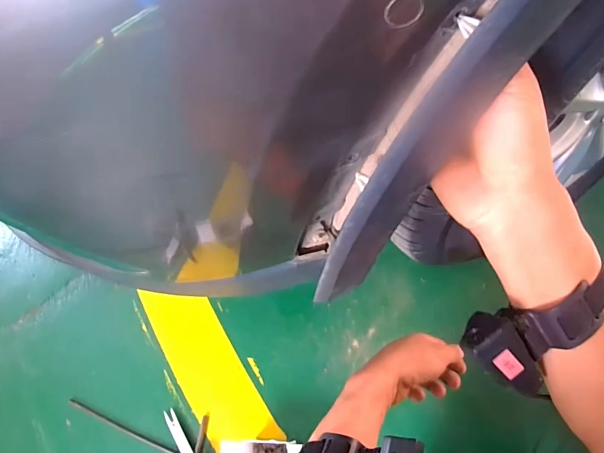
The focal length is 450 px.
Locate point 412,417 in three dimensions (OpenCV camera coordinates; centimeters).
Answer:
(17.1, 31.3, 66.1)

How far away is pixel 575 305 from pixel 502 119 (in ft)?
0.401

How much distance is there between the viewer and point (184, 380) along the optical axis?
29.27 inches

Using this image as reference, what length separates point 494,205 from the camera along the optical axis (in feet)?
0.789

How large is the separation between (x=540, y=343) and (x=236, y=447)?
1.719 feet

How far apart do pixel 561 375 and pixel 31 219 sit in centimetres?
59.7

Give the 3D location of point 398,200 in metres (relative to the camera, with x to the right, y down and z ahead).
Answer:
(0.057, -0.015, 0.260)

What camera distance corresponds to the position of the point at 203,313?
78.1 cm

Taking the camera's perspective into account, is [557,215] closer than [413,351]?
Yes

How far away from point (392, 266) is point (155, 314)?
444 millimetres

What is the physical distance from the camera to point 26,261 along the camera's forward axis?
867 millimetres

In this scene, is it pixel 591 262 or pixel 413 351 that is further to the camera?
pixel 413 351

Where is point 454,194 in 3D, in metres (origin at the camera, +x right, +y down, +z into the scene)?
(0.091, -0.018, 0.256)

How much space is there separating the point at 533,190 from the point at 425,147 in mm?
69

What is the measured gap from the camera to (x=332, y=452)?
13.36 inches

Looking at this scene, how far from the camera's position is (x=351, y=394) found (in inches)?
15.13

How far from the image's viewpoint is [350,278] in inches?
13.45

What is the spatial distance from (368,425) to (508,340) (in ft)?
0.600

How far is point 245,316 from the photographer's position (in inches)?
30.92

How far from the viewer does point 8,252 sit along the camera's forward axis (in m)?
0.884
